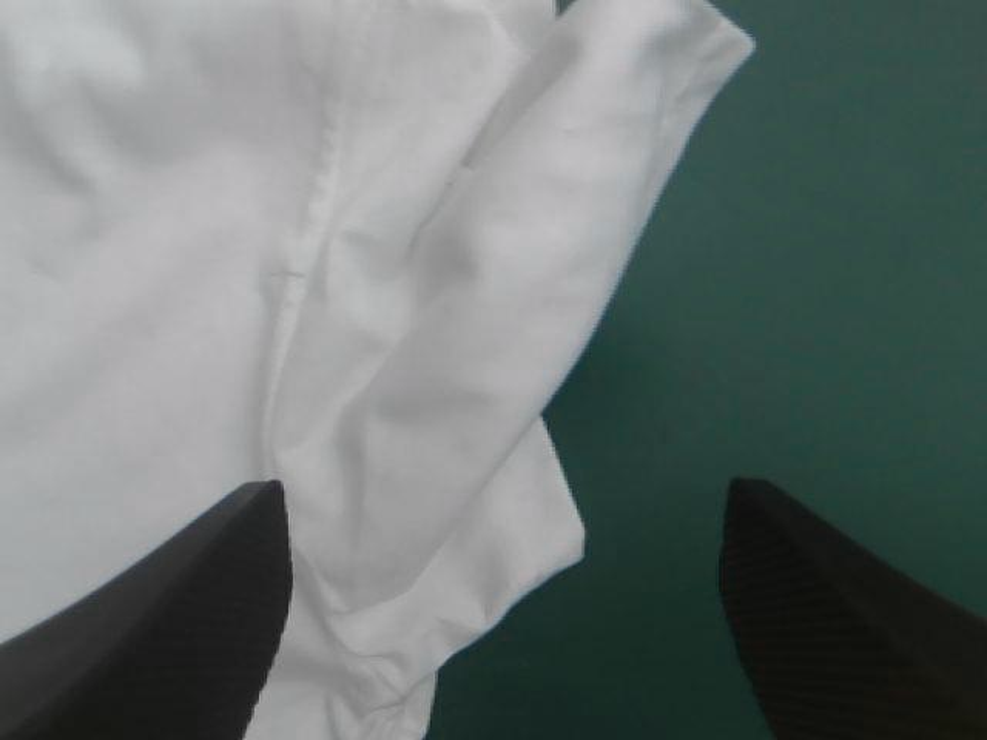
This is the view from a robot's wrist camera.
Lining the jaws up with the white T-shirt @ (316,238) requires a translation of 5.1 cm to the left and 2.3 cm up.
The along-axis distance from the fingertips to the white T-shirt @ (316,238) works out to 10.6 cm.
